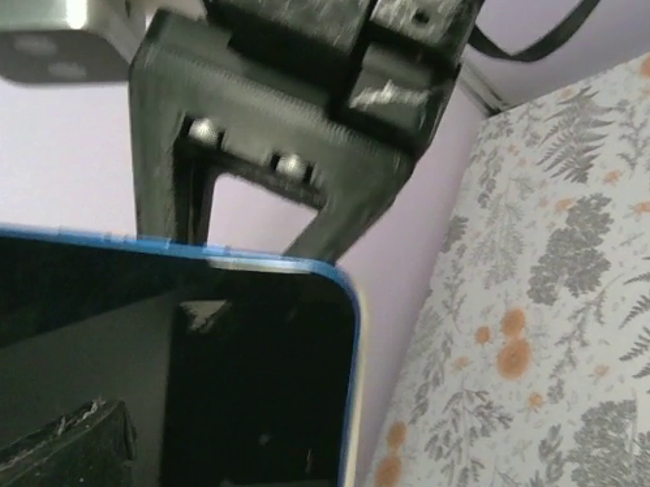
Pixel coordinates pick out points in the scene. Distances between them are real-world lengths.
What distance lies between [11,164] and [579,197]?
1.737 ft

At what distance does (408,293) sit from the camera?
0.688 meters

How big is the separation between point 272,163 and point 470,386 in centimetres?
48.3

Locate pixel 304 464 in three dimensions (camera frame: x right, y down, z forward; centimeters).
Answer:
(-0.4, 4.7, 12.3)

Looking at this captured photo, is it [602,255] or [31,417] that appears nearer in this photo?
[31,417]

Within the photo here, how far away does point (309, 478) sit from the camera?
0.403ft

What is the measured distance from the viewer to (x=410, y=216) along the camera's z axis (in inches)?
28.03

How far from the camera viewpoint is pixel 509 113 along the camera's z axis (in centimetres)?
75.7

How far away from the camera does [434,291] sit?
0.685 metres

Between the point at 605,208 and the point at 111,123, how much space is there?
47.7 centimetres

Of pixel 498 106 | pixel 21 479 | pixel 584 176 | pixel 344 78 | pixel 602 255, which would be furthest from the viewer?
pixel 498 106

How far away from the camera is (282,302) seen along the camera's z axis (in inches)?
4.82

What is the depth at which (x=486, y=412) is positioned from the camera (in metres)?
0.524

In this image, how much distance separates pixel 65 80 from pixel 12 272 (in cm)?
7.6

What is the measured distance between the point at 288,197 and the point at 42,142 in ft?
1.393

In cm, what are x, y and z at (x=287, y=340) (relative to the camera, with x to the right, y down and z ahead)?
(-0.8, 2.1, 12.2)

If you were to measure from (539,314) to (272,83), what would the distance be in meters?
0.475

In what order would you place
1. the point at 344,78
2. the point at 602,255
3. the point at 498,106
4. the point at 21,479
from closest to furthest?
1. the point at 21,479
2. the point at 344,78
3. the point at 602,255
4. the point at 498,106

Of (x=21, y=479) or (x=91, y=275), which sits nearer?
(x=21, y=479)

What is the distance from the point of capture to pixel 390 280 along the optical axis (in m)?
0.678

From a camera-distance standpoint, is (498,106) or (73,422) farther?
(498,106)

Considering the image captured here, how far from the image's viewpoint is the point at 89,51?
15.8 centimetres

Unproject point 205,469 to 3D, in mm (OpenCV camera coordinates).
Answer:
(-25, 48, 124)
